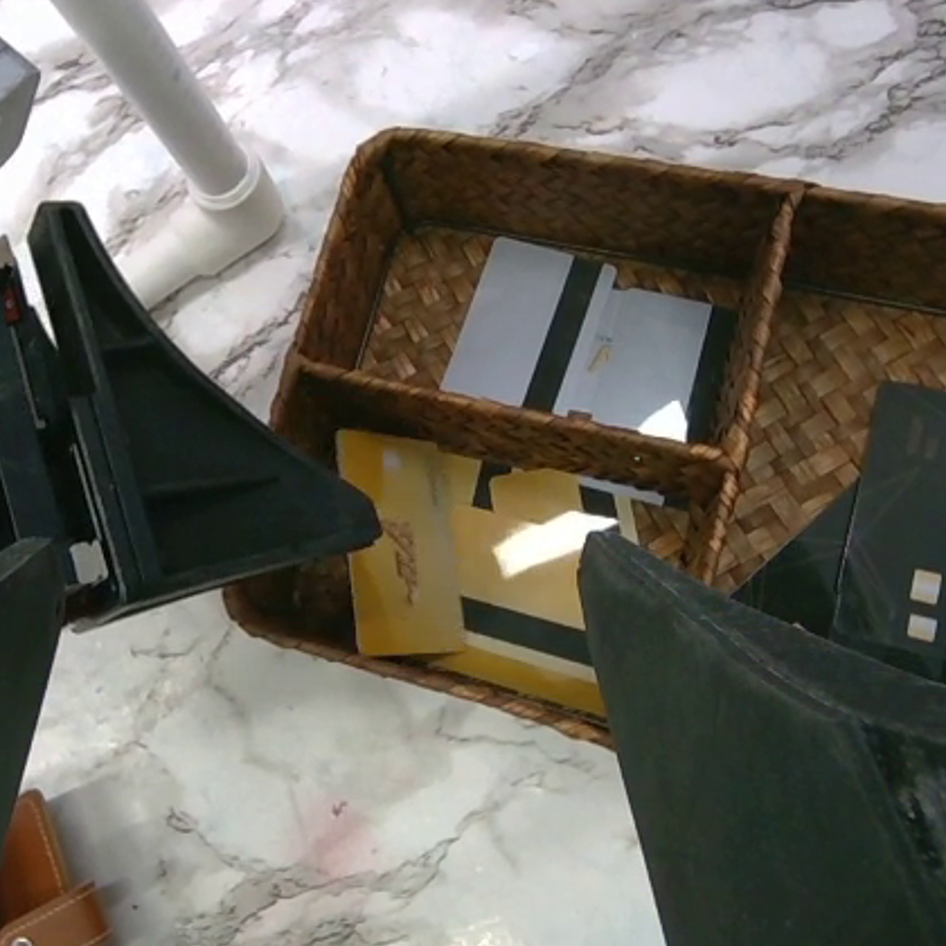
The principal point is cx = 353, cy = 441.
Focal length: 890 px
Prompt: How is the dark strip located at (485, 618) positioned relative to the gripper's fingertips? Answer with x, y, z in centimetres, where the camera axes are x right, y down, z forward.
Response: [5.8, 5.0, 20.0]

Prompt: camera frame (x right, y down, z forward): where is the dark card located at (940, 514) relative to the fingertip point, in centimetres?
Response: [22.1, 0.7, 17.2]

